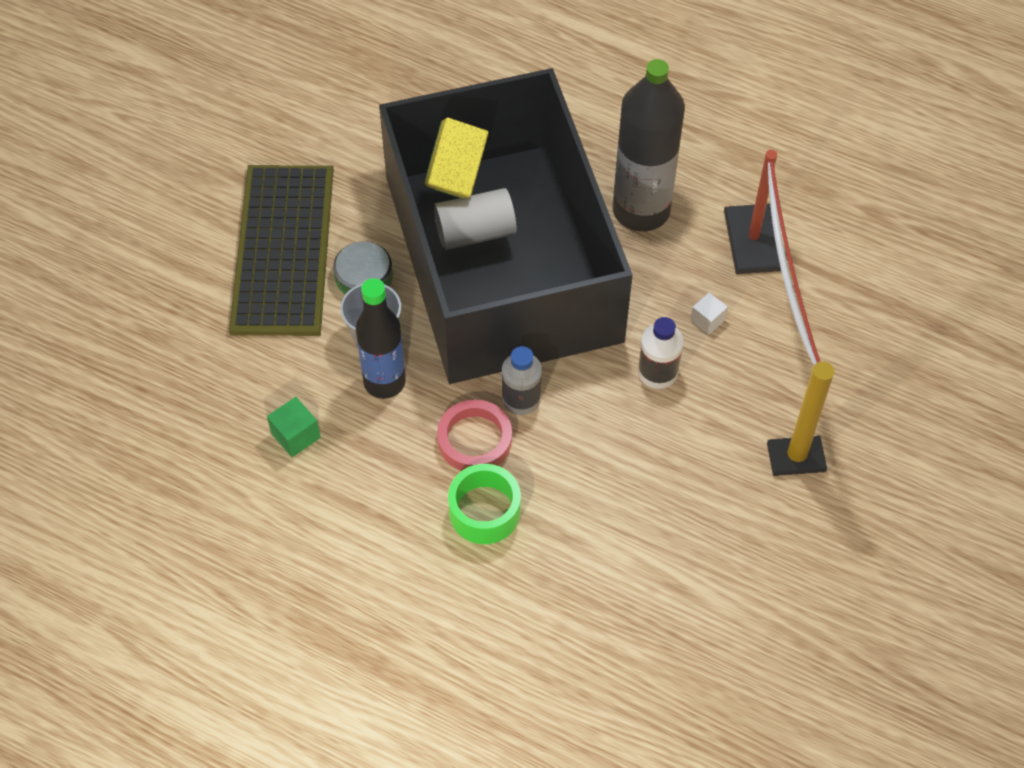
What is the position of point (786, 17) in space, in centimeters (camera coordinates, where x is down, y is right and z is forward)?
(-59.6, 44.6, 267.9)

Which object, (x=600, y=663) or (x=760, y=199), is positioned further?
(x=760, y=199)

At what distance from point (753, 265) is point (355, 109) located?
2.204 feet

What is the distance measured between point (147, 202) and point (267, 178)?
184mm

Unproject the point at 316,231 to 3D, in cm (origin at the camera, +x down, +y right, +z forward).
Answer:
(-22.5, -28.9, 243.4)

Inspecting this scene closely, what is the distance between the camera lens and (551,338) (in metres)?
2.290

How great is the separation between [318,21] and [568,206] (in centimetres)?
54.8

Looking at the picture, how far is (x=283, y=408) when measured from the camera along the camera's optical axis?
88.23 inches

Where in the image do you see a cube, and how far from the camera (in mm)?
(293, 426), 2227 mm

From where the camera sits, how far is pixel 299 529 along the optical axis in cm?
220.2

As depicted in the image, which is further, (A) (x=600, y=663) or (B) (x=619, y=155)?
(B) (x=619, y=155)

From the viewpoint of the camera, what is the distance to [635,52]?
2639mm

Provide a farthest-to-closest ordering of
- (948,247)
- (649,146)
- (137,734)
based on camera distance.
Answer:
(948,247) > (649,146) > (137,734)

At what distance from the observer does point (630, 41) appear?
104.38 inches

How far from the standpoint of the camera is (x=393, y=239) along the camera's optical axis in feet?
8.032

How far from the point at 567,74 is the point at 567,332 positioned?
0.532 meters

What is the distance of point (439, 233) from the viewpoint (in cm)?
240.8

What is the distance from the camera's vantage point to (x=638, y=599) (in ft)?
7.057
